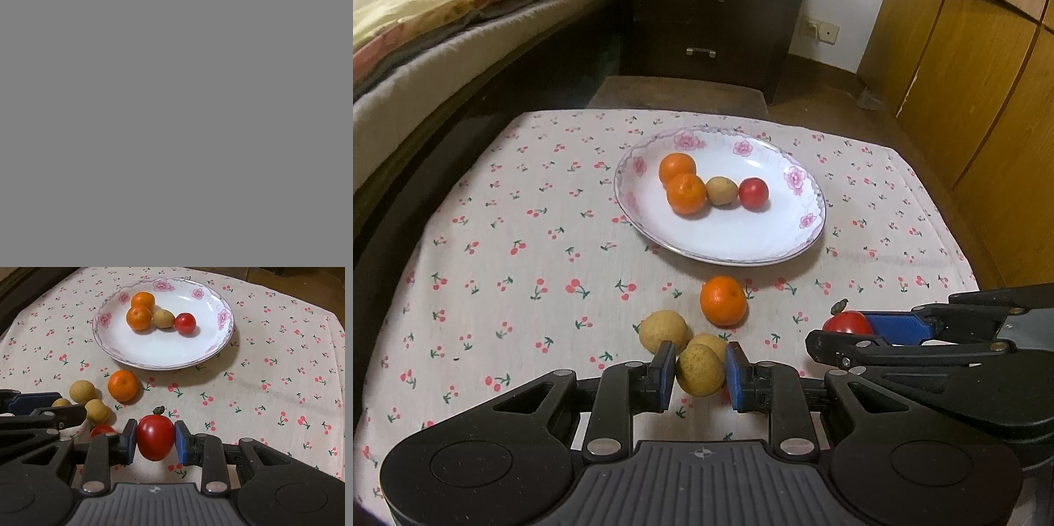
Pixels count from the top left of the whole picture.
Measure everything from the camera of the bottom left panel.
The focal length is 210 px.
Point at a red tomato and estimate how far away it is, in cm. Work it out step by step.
Position in the image: (155, 441)
Endpoints: (155, 414), (155, 460)
Size in pixels = 460 - 414 = 46 px
Actual size ≈ 3.1 cm
Depth = focal length · actual size / size in pixels = 210 · 3.1 / 46 = 14.2 cm
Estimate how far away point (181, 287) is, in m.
0.312
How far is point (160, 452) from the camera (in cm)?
13.0
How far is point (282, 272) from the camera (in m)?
0.807
